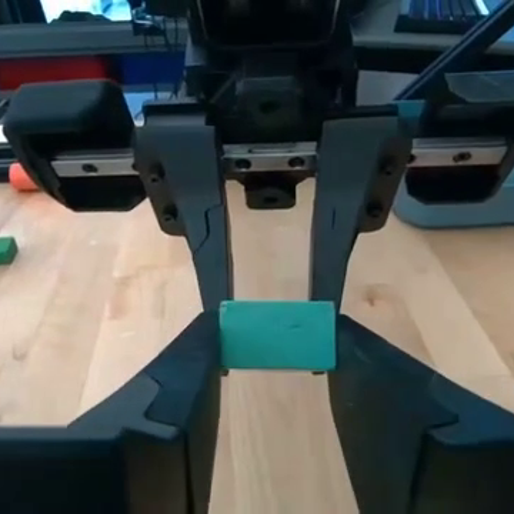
need width of the green block at column 276, row 333
=> 14 millimetres
Let me know the length of the green block at column 276, row 333.
=> 23 millimetres
If I'm looking through this camera, how far away is the green block at column 276, row 333?
=> 95 millimetres
